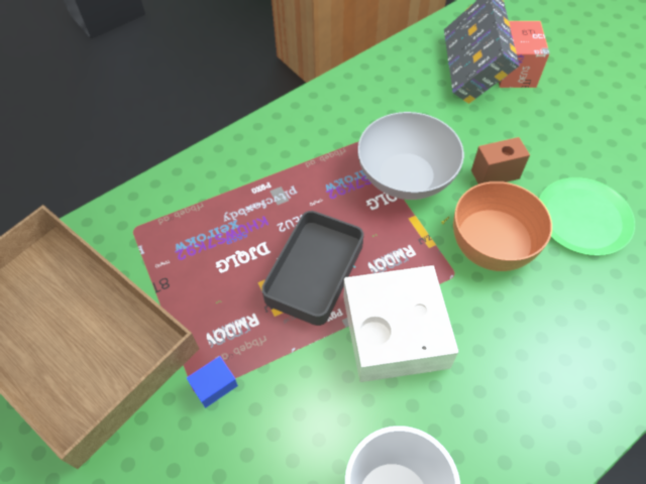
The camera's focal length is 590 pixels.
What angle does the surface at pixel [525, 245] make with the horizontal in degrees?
2°.

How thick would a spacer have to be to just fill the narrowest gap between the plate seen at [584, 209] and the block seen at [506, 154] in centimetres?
4 centimetres.

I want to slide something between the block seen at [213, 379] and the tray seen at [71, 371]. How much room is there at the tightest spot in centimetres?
3 centimetres.

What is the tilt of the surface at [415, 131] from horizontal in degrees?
57°.

